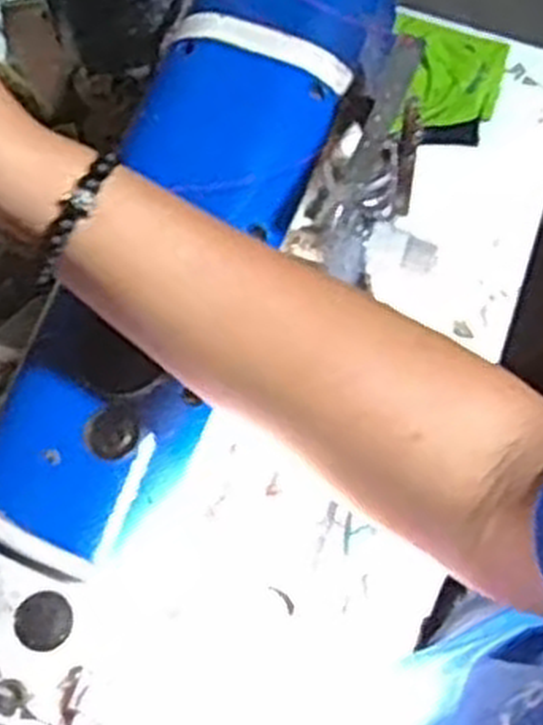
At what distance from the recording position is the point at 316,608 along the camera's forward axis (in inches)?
29.50

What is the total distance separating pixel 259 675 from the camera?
74.7cm

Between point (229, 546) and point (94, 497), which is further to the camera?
point (229, 546)

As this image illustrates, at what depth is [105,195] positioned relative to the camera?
36.7 cm

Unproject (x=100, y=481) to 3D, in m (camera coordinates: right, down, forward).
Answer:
(-0.073, 0.051, 0.456)

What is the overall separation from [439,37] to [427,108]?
0.213 ft

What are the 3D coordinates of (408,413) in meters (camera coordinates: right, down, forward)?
(0.049, 0.018, 0.368)

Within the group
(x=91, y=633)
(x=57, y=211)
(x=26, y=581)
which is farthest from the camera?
(x=91, y=633)

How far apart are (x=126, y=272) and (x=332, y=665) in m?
0.46

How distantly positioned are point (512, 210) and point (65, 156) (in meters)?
0.55

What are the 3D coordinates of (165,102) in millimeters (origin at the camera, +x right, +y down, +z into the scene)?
(-52, -131, 516)

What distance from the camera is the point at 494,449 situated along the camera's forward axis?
37.1 centimetres

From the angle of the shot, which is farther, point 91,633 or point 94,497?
point 91,633

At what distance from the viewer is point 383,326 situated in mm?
379

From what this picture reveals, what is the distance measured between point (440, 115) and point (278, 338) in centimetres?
54.2

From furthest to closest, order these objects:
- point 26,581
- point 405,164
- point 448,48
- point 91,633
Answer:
point 448,48 > point 91,633 > point 405,164 > point 26,581

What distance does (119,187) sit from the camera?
0.37 metres

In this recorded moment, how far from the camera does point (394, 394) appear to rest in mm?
368

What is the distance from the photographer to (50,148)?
36.9 cm

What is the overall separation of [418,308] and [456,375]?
43.8cm

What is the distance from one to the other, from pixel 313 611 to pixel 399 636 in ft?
0.21

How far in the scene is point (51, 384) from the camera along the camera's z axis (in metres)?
0.47

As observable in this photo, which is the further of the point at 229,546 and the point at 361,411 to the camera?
the point at 229,546
